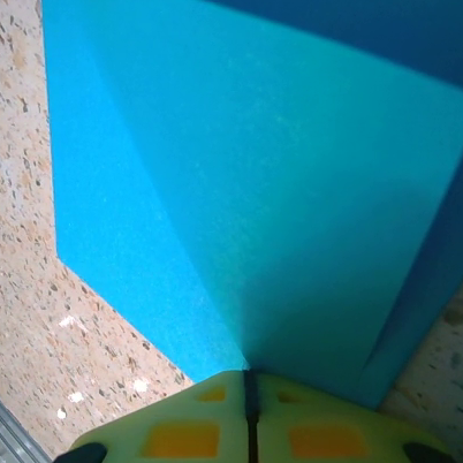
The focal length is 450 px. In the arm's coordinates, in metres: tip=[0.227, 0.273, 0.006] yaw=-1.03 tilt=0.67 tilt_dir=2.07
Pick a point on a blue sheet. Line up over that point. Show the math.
Blue sheet: pixel (257, 189)
Where the gripper would land: (257, 392)
Offset right in the picture ≈ 0.001 m
Offset up in the picture ≈ 0.045 m
Picture right, in the arm's axes = (cos(yaw), sin(yaw)) = (cos(-1.03), sin(-1.03)) = (0.515, -0.857)
Picture up, in the arm's axes = (-sin(yaw), cos(yaw)) = (0.857, 0.515)
Move = offset right * picture right + offset up * picture up = 0.001 * (0.515, -0.857) + 0.045 * (0.857, 0.515) = (0.039, 0.022) m
New position = tip + move = (0.227, 0.273) + (0.039, 0.022) = (0.266, 0.295) m
Length of the move = sqrt(0.039^2 + 0.022^2) = 0.045 m
Already lined up (within 0.02 m)? 0.045 >= 0.02, so no
